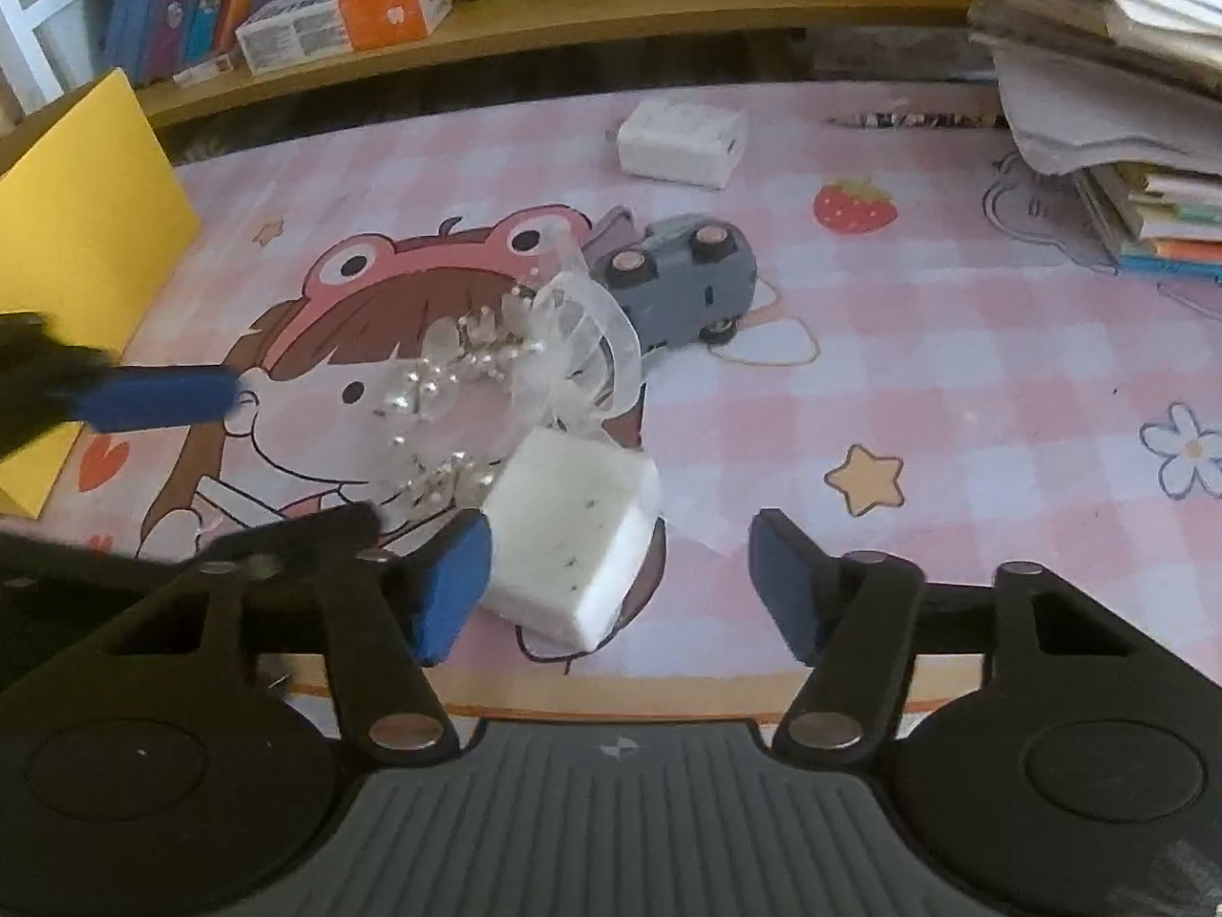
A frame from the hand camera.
> With the gripper opened to 6.4 centimetres, will the speckled white eraser located at 571,509 fit between the fingers? (yes/no)
yes
> What is the Euclidean distance between the speckled white eraser located at 571,509 and the cardboard box located at 401,5? Round it. Don't use digits.
thirty-six centimetres
